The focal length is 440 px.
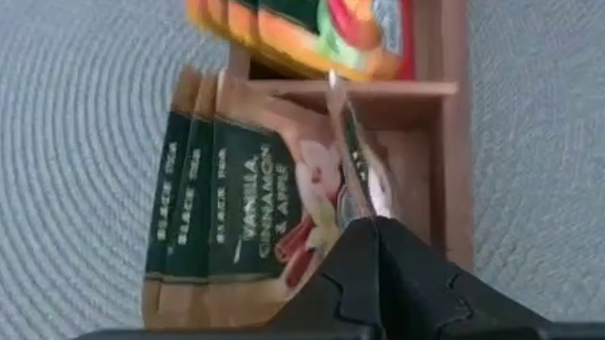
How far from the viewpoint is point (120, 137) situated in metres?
0.199

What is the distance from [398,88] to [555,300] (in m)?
0.098

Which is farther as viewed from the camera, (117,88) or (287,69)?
(117,88)

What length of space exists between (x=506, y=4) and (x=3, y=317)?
9.90 inches

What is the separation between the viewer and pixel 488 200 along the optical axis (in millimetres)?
166

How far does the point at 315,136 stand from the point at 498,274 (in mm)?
90

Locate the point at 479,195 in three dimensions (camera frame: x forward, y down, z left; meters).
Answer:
(0.167, 0.010, -0.069)

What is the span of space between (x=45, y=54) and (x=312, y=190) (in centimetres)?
17.0

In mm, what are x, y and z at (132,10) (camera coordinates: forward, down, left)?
(215, -79, 83)

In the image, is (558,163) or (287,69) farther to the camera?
(558,163)

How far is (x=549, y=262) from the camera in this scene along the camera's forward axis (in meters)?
0.158

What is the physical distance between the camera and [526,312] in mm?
61

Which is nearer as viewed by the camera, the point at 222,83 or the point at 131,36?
the point at 222,83

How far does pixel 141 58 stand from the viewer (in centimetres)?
20.7

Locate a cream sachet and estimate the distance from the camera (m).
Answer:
[352, 156], 0.122 m

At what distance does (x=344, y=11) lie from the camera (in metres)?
0.147

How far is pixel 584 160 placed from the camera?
0.164m

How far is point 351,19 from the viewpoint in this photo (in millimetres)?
149
